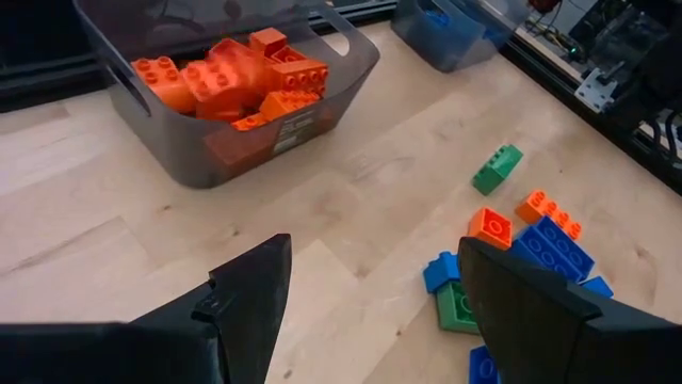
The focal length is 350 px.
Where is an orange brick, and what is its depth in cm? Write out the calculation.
Position in the image: (488, 224)
Edge pixels: (472, 219), (510, 235)
Span in the image = √((510 − 472)² + (235 − 219)²) = 41 px
Physical span ≈ 3.7 cm
Distance from the camera = focal length × physical span / span in the image = 350 × 3.7 / 41 = 31.6 cm
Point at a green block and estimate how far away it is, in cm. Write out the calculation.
Position in the image: (455, 316)
Edge pixels: (444, 286), (460, 331)
Span in the image = √((460 − 444)² + (331 − 286)²) = 48 px
Physical span ≈ 3.4 cm
Distance from the camera = focal length × physical span / span in the image = 350 × 3.4 / 48 = 24.8 cm
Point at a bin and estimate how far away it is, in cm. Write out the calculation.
Position in the image: (135, 28)
Edge pixels: (110, 94), (355, 94)
Span in the image = 355 − 110 = 245 px
Physical span ≈ 19.2 cm
Distance from the camera = focal length × physical span / span in the image = 350 × 19.2 / 245 = 27.4 cm
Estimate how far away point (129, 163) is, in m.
0.254
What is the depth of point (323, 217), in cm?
28.8
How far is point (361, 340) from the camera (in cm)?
24.0
